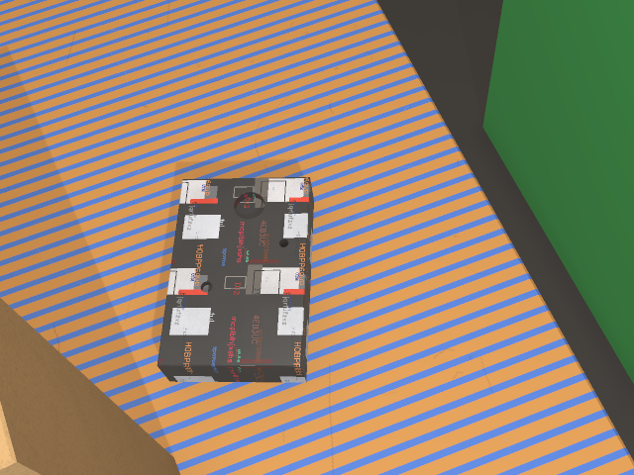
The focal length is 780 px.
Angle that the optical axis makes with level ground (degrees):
61
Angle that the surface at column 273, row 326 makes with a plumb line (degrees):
90
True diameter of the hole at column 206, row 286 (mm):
7
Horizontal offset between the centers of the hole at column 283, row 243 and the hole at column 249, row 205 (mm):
34
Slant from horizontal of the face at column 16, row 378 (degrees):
90
